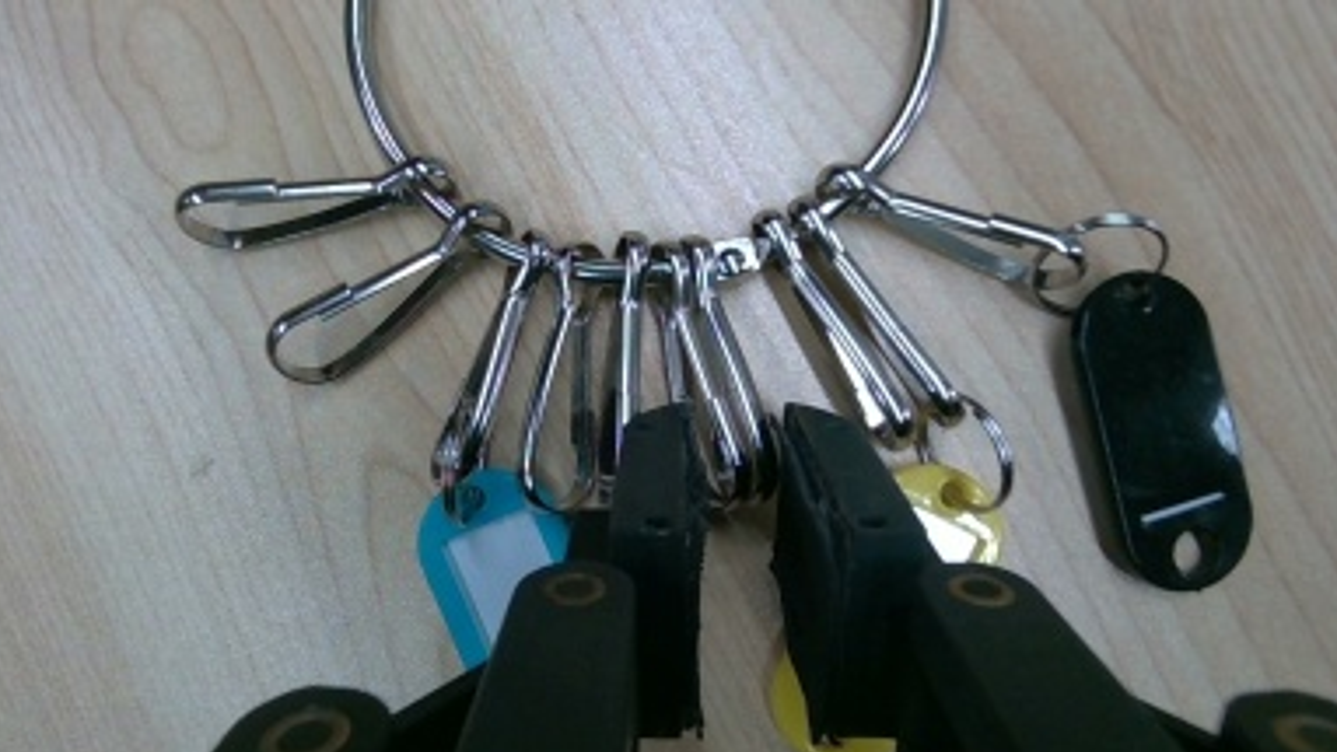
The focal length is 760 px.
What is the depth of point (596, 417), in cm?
11.3
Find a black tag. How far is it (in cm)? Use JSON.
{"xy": [1142, 341], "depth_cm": 10.9}
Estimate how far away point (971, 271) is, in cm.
11.4
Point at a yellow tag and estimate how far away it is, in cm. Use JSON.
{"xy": [943, 491], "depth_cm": 11.0}
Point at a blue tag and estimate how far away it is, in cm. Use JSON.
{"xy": [477, 554], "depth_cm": 10.5}
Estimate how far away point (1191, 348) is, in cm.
11.0
